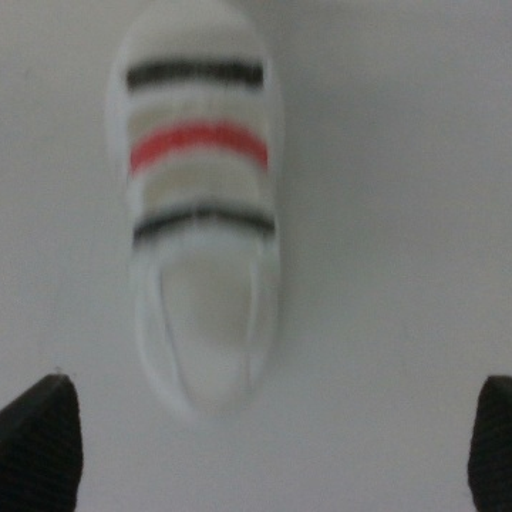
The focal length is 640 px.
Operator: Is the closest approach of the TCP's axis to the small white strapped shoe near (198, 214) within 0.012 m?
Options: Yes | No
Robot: No
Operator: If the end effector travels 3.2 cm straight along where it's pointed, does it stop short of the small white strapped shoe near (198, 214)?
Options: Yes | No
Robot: Yes
